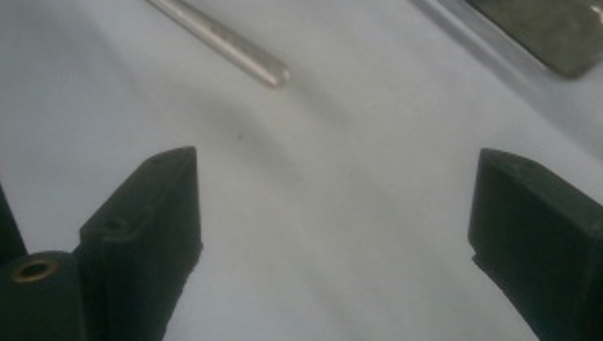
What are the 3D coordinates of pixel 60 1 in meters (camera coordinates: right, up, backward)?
(-0.149, 0.105, -0.267)

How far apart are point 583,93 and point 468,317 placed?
0.418 ft

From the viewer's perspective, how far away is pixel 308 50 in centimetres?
24.2

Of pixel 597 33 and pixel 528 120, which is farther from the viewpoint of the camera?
pixel 528 120

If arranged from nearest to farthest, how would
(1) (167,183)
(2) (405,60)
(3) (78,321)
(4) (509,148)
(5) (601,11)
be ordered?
(3) (78,321)
(1) (167,183)
(5) (601,11)
(4) (509,148)
(2) (405,60)

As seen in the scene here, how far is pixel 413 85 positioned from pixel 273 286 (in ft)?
0.399

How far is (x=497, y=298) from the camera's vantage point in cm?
18.6

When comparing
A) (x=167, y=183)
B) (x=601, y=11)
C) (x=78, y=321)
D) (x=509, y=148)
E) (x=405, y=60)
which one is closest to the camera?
(x=78, y=321)

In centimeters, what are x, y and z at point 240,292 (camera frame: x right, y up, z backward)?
(-2.6, -5.2, -19.2)

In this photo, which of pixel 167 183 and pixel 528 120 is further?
pixel 528 120

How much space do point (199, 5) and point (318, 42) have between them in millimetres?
77

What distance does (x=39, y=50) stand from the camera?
0.826ft

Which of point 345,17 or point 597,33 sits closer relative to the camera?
point 597,33

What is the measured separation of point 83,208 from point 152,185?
15.1 cm

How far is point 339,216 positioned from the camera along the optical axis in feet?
0.667

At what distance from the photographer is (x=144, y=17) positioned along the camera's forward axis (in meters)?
0.257

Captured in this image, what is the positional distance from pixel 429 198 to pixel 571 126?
8.0cm

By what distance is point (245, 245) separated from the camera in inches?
7.89

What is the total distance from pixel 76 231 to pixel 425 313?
0.159 metres

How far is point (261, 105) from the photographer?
0.229 metres

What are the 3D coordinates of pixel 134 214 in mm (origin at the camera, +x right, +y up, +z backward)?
(-27, -7, -72)

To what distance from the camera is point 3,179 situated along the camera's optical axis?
0.220m

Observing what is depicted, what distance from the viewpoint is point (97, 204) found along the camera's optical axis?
0.695ft
